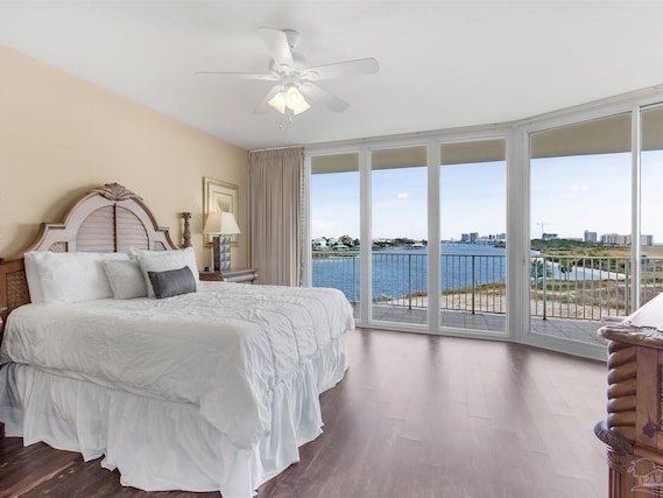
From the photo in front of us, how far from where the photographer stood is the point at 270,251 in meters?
5.03

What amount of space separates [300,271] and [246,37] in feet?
10.5

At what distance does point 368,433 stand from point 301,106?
2273 mm

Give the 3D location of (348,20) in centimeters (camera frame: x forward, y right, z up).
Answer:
(211, 11, 140)

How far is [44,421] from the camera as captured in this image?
2.03m

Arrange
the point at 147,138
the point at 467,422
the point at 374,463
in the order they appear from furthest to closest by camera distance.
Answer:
the point at 147,138, the point at 467,422, the point at 374,463

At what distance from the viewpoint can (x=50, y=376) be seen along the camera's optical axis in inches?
79.7

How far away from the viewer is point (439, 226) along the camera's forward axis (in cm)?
449

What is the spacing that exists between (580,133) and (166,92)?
168 inches

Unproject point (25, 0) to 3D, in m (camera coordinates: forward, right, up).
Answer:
(1.91, -1.75, 1.42)

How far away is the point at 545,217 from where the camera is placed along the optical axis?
403cm

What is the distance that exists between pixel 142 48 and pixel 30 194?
138 cm

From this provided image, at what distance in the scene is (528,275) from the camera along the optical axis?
4114mm

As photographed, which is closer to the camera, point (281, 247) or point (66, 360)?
point (66, 360)

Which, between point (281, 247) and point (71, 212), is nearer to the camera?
point (71, 212)

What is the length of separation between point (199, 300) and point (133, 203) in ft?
4.84

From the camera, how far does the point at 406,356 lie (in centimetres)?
360

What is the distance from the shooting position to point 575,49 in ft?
8.20

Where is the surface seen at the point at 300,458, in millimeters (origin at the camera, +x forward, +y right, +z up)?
(1889, -175, -1157)

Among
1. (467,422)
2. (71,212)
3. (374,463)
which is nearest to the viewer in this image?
(374,463)

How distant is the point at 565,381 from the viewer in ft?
9.80

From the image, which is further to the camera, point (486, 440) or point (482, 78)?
point (482, 78)

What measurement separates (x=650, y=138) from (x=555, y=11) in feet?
7.08
